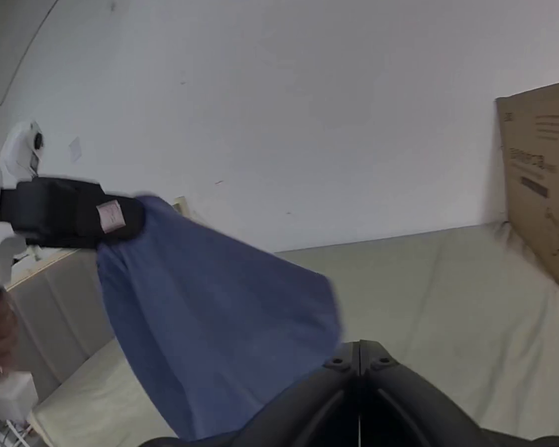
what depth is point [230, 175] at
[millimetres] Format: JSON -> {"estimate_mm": 1351}
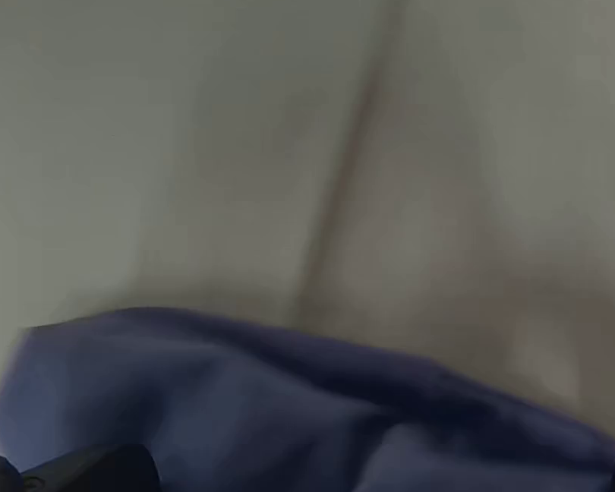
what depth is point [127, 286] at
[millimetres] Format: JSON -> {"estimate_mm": 139}
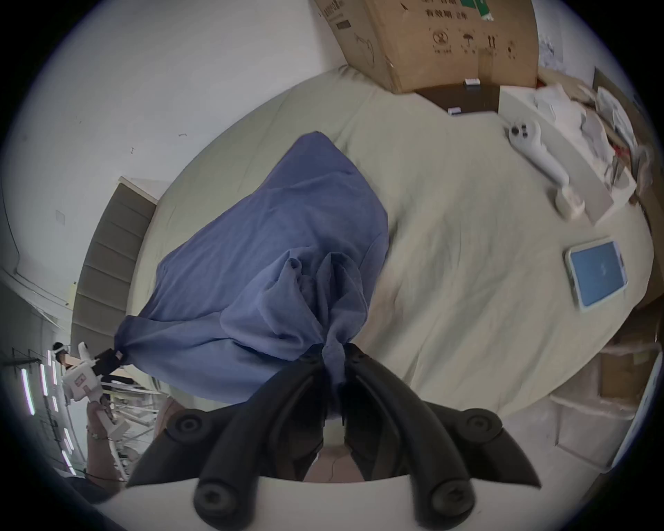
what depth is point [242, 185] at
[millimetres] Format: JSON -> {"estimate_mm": 398}
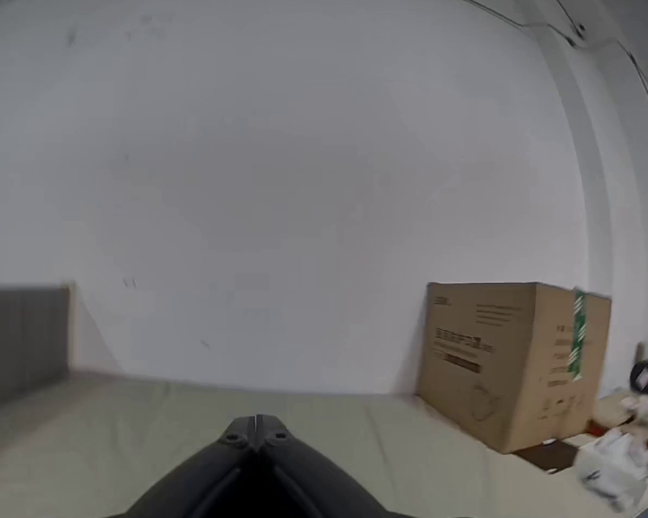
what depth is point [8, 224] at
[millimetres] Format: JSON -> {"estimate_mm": 905}
